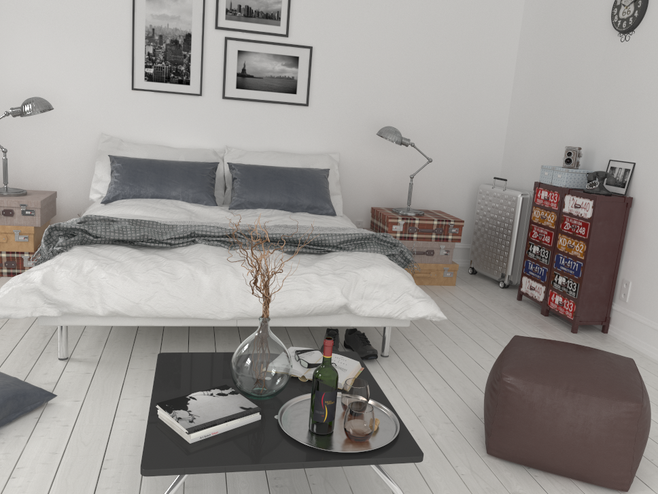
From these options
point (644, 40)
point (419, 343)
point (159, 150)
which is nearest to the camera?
point (419, 343)

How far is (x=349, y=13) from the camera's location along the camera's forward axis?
16.5 ft

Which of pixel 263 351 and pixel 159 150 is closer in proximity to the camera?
pixel 263 351

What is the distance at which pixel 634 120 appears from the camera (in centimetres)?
394

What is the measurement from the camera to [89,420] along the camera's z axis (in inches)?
96.4

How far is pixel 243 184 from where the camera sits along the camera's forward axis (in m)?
4.56

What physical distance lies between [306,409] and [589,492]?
3.67ft

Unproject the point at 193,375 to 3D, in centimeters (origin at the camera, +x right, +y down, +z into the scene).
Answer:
(-50, 47, 220)

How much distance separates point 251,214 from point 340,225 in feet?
2.21

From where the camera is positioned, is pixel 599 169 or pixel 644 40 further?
pixel 599 169

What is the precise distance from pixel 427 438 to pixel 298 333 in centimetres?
129

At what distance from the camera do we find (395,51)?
5.20m

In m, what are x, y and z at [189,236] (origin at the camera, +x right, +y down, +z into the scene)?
(-0.78, -0.06, 3.35)

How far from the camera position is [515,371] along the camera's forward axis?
234 centimetres

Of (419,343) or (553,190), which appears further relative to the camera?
(553,190)

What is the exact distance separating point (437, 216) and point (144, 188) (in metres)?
2.33

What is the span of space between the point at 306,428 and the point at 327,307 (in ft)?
3.80

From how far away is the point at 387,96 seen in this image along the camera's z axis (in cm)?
526

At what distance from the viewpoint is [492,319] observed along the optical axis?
4197 millimetres

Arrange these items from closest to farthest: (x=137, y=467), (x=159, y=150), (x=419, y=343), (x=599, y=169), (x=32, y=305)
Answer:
(x=137, y=467) < (x=32, y=305) < (x=419, y=343) < (x=599, y=169) < (x=159, y=150)

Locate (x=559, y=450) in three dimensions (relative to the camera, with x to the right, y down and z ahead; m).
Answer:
(0.86, 0.76, 2.24)

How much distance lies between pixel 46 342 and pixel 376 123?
3256 mm

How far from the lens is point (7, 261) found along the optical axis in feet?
13.9
